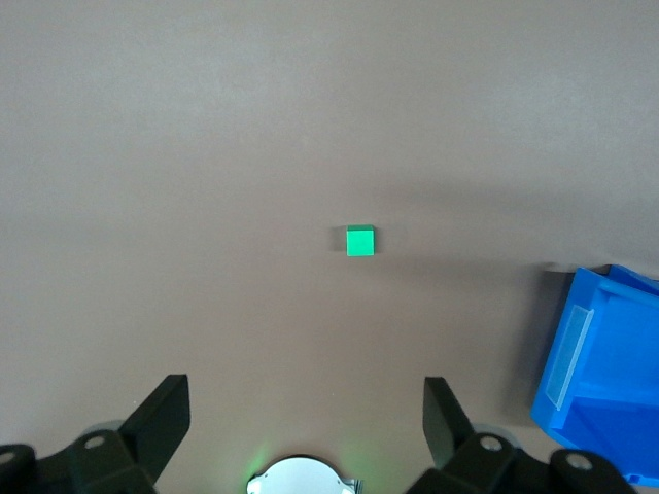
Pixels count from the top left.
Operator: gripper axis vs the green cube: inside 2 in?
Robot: no
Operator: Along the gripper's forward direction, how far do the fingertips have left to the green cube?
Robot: approx. 13.7 in
